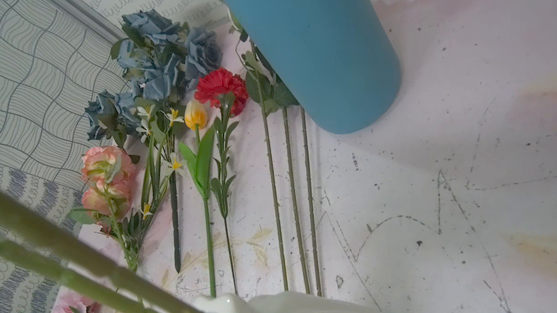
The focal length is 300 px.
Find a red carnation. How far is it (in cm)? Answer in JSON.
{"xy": [221, 81], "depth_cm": 39.0}
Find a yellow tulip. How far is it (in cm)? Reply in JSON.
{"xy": [197, 111], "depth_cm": 45.2}
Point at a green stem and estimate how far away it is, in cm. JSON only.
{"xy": [299, 233], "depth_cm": 30.9}
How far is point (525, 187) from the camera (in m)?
0.216
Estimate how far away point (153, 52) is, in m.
0.498
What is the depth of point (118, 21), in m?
0.665
